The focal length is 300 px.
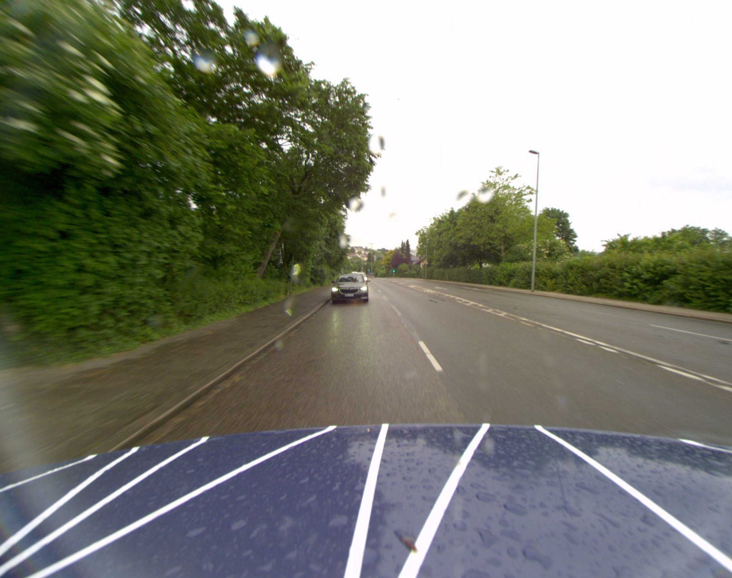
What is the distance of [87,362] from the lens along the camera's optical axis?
5078mm

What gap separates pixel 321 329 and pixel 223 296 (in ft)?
9.80

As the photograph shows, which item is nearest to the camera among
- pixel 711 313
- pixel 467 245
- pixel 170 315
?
pixel 170 315

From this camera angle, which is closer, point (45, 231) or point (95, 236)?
point (45, 231)

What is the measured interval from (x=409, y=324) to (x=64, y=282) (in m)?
7.50

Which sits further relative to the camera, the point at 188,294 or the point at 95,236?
the point at 188,294

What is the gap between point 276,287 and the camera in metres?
14.6

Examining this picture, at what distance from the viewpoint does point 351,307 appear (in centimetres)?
1435

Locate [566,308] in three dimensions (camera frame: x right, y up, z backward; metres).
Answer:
(8.97, -0.87, -12.70)

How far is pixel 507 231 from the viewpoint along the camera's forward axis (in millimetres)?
29922

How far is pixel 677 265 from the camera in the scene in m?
12.3

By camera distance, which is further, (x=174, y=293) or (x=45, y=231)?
(x=174, y=293)

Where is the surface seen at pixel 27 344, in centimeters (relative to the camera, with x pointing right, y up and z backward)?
(-454, -73, -440)

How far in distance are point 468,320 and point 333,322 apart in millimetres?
4497

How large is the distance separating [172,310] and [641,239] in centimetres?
3151

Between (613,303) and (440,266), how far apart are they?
43.2 metres

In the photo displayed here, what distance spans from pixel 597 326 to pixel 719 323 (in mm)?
4737

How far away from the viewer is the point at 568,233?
1954 inches

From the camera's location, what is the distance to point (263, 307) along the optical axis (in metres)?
12.6

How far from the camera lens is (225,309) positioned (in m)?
9.41

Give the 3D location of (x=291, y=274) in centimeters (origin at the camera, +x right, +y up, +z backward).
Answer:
(-507, 104, -2104)

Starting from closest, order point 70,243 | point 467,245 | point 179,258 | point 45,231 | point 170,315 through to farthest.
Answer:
1. point 45,231
2. point 70,243
3. point 179,258
4. point 170,315
5. point 467,245

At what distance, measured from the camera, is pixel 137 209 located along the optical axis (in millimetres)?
5010
